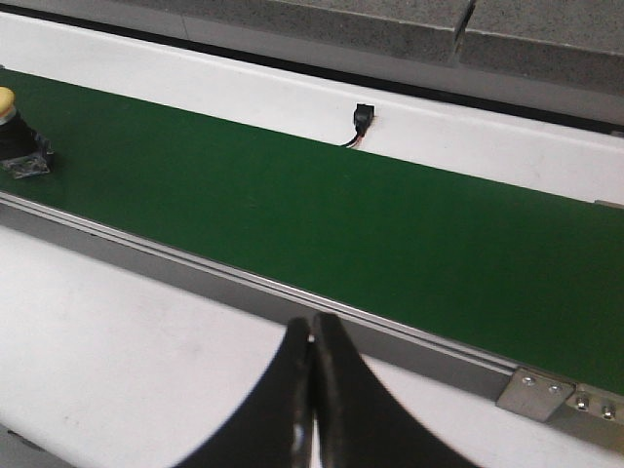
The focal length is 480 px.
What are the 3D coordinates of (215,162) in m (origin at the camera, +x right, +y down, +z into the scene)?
(-0.083, -0.054, 0.427)

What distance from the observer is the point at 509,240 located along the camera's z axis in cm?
35.2

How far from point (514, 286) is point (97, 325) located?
334 millimetres

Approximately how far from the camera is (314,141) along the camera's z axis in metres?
0.431

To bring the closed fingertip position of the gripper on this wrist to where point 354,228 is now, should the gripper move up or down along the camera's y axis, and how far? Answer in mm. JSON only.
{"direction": "up", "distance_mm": 27}

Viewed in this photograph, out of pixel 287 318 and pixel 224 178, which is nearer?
pixel 287 318

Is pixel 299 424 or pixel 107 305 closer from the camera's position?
pixel 299 424

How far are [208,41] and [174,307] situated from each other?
0.395 metres

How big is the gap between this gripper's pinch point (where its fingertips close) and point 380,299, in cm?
21.9

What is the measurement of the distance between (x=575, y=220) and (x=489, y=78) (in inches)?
8.65

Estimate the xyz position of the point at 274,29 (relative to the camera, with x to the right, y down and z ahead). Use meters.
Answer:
(-0.041, -0.229, 0.573)

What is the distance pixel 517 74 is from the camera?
0.490 meters

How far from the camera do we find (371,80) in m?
0.584

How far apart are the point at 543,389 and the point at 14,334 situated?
1.354 feet

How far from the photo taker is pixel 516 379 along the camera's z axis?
30.5 centimetres

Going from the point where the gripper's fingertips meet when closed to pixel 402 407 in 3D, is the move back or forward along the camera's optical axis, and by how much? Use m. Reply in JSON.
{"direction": "back", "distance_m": 0.041}

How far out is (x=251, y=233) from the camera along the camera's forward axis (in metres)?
0.374

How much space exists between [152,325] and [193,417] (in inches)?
3.53

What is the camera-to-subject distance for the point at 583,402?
0.288 m

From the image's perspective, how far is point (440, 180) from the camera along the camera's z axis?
0.391 meters

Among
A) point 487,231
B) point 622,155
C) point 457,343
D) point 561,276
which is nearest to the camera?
point 457,343

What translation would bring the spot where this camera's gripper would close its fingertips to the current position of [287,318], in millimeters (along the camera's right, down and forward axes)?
(-21, 44, 267)

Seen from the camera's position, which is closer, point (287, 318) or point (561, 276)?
point (561, 276)

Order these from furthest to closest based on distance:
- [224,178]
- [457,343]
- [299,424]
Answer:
[224,178] → [457,343] → [299,424]

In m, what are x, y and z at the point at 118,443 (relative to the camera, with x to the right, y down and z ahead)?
(-0.139, 0.160, 0.352)

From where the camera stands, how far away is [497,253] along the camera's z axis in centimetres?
34.5

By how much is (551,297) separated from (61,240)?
42.1 centimetres
